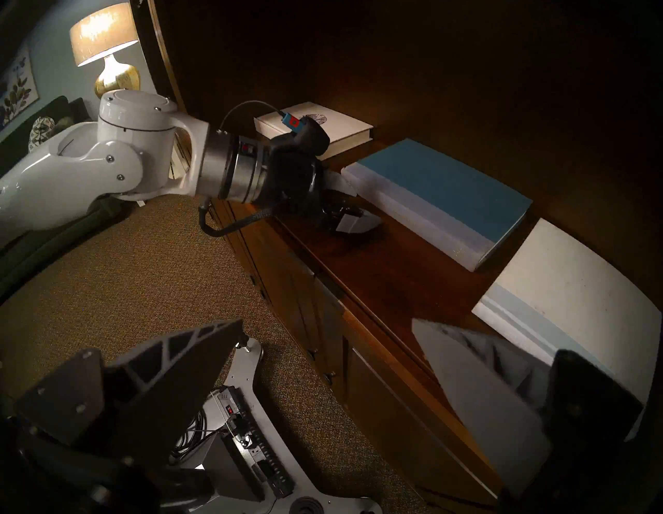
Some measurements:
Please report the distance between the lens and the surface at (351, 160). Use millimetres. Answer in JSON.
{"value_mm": 470}

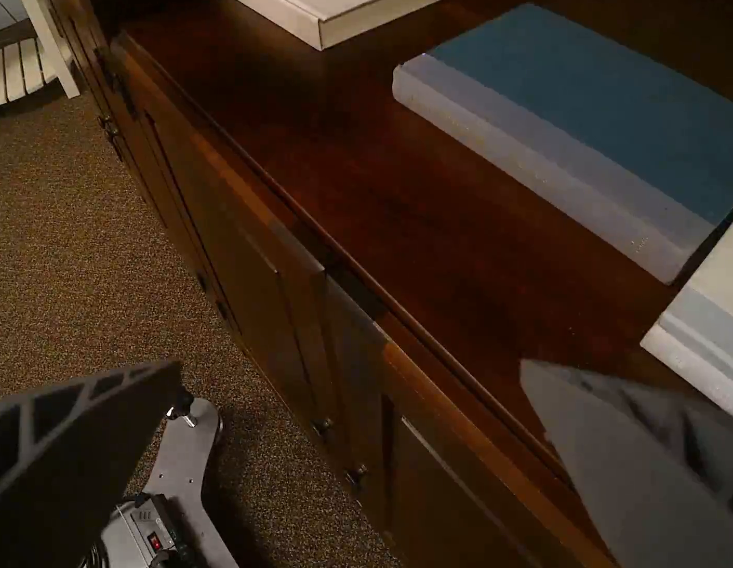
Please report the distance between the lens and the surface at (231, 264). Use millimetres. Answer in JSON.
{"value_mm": 579}

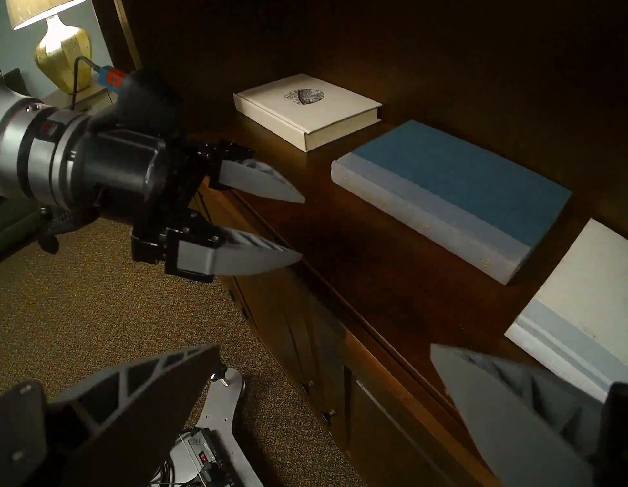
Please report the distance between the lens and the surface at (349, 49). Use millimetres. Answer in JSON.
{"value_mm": 513}

